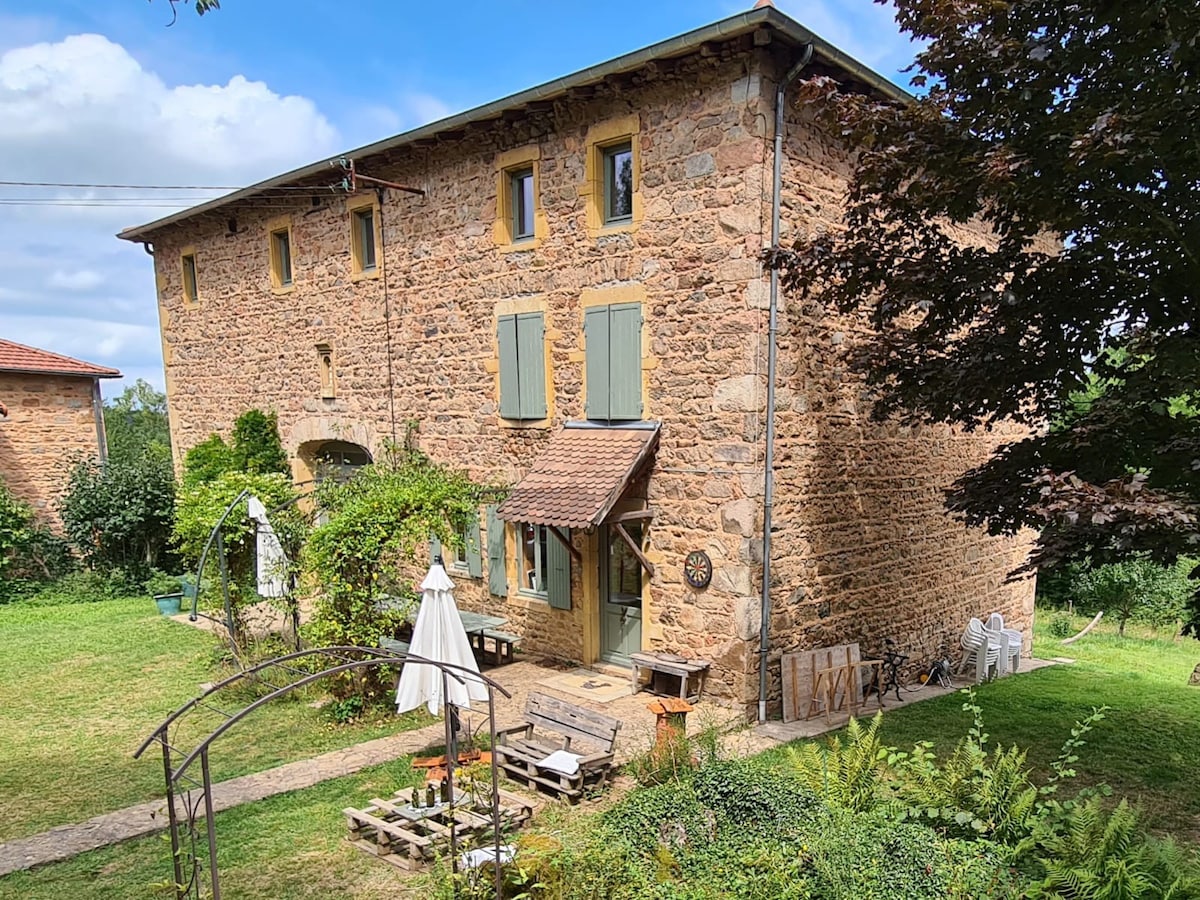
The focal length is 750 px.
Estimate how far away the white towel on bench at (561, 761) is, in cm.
612.1
